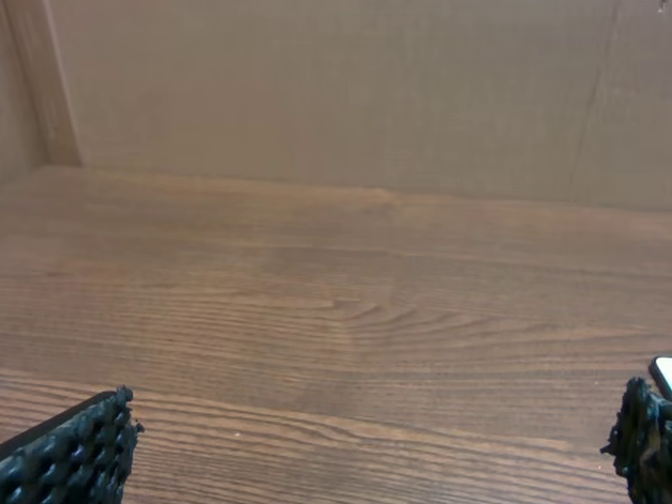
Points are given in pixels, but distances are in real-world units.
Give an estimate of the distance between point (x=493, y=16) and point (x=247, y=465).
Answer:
In the real scene, point (x=493, y=16) and point (x=247, y=465) are separated by 49.9 centimetres, point to point.
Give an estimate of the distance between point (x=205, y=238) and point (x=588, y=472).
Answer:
In the real scene, point (x=205, y=238) and point (x=588, y=472) are separated by 40.1 centimetres, point to point.
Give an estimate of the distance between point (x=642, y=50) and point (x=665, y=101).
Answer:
In the real scene, point (x=642, y=50) and point (x=665, y=101) are separated by 6.6 centimetres, point to point.
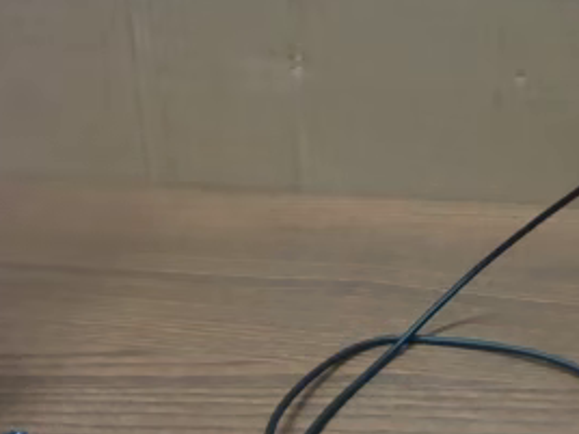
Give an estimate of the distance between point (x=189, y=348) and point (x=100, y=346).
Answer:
In the real scene, point (x=189, y=348) and point (x=100, y=346) are separated by 5.6 centimetres, point to point.
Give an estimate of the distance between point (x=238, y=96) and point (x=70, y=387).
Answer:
In the real scene, point (x=238, y=96) and point (x=70, y=387) are separated by 31.1 centimetres, point to point.
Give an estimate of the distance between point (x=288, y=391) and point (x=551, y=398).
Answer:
In the real scene, point (x=288, y=391) and point (x=551, y=398) are separated by 14.7 centimetres, point to point.
